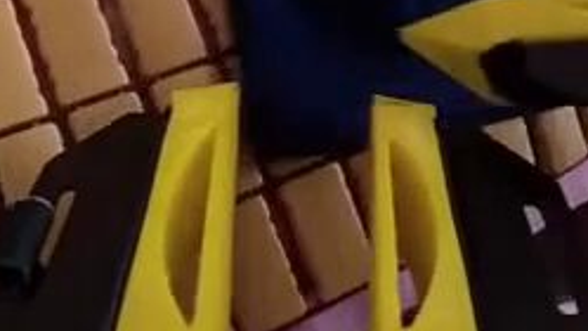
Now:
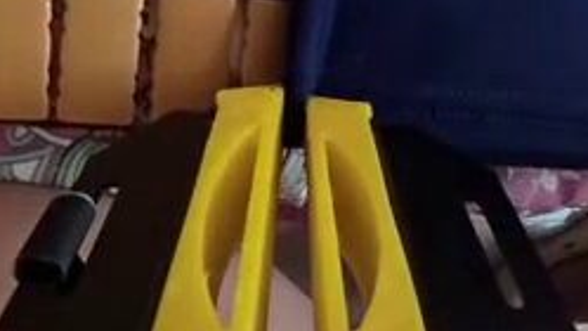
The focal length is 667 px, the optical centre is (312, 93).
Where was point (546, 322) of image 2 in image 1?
on the gripper
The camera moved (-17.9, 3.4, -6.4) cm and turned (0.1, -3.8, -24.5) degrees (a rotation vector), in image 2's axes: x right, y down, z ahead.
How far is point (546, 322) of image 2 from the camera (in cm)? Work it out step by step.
Same point in image 1: it moves with the camera, so can't triangulate
Estimated depth ~ 7.8 cm
